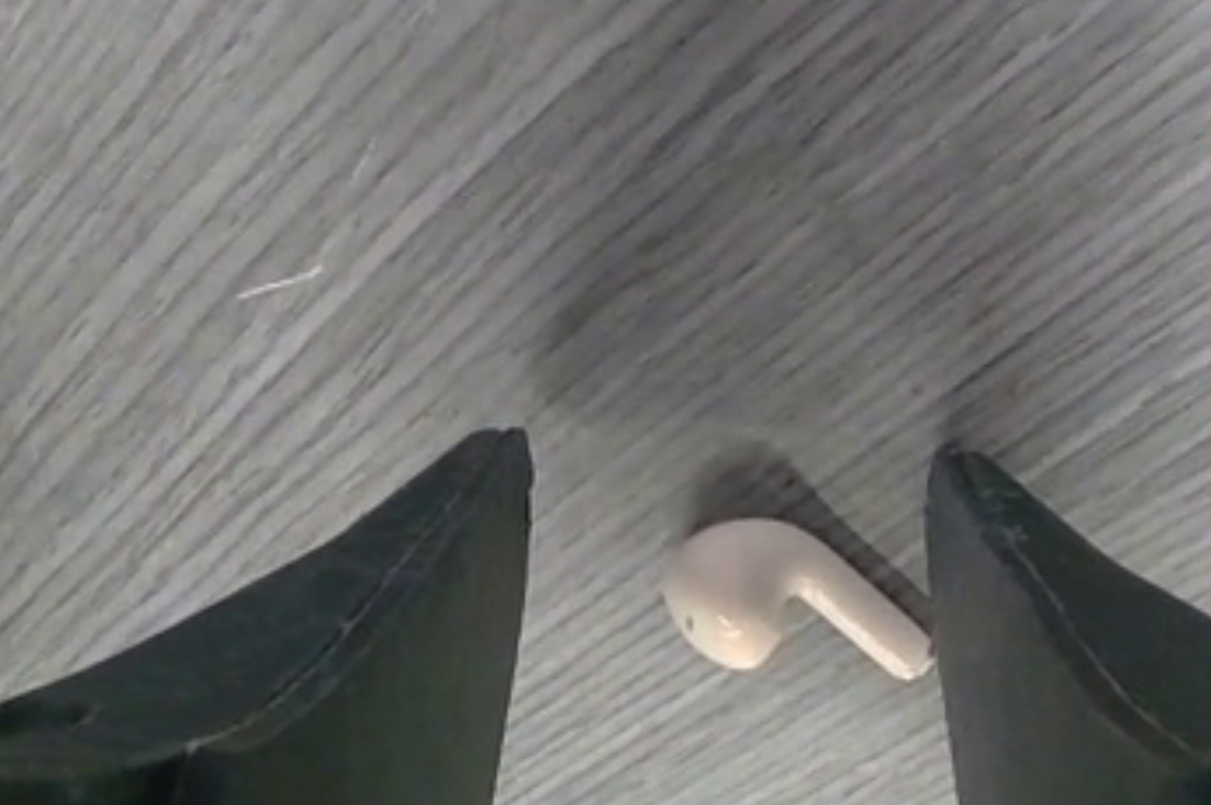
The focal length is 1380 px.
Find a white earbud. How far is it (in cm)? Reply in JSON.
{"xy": [736, 579], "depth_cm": 15.4}
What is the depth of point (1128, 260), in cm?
13.7
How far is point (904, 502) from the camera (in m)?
0.153
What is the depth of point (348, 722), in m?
0.085
